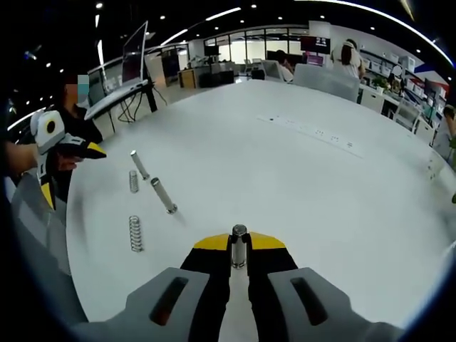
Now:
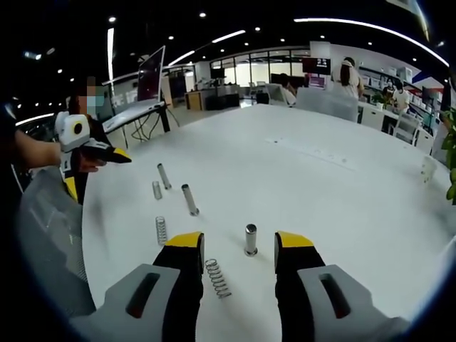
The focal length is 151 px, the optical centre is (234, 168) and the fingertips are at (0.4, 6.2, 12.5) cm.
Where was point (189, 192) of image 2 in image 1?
[161, 188]
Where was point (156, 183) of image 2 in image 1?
[133, 173]
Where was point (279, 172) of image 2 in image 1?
[275, 156]
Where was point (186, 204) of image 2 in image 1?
[161, 201]
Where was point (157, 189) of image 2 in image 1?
[134, 180]
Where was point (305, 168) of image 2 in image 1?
[305, 152]
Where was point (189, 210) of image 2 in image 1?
[166, 207]
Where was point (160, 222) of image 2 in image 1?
[134, 222]
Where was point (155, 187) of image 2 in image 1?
[132, 177]
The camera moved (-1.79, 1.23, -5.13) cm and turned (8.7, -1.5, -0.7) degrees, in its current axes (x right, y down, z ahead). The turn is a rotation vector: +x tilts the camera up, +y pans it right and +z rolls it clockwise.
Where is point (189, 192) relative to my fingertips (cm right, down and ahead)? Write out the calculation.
Same point in image 1: (161, 188)
Lens distortion: too large to triangulate
Depth ≈ 21.7 cm
Right of the camera ≈ -6.7 cm
Down from the camera ≈ 3.6 cm
From the fingertips = (right, down, depth) − fingertips = (-6.7, 3.6, 21.7) − (0.4, 6.2, 12.5) = (-7.1, -2.6, 9.2) cm
Between the fingers? no
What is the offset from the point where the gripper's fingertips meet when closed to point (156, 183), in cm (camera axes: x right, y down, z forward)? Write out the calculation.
Same point in image 1: (133, 173)
Lens distortion: too large to triangulate
Depth ≈ 30.7 cm
Right of the camera ≈ -17.4 cm
Down from the camera ≈ 3.4 cm
From the fingertips = (right, down, depth) − fingertips = (-17.4, 3.4, 30.7) − (0.4, 6.2, 12.5) = (-17.8, -2.8, 18.2) cm
Between the fingers? no
